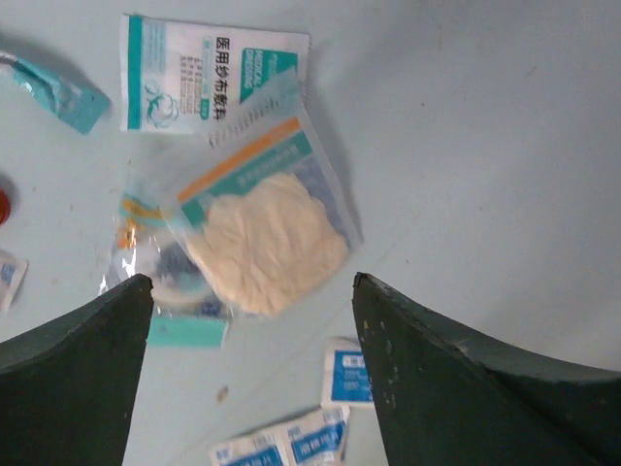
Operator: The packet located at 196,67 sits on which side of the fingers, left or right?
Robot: left
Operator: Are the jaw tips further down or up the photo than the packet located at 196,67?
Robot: down
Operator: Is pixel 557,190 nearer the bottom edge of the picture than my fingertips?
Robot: no
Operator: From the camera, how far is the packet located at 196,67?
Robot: about 8.9 inches
